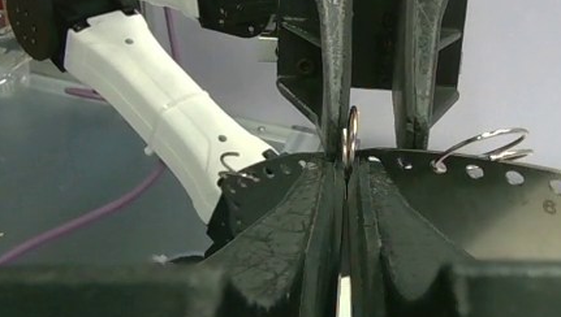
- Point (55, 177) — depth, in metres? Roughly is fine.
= 0.66
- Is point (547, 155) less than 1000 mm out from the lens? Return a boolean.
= True
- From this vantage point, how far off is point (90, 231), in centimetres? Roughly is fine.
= 59
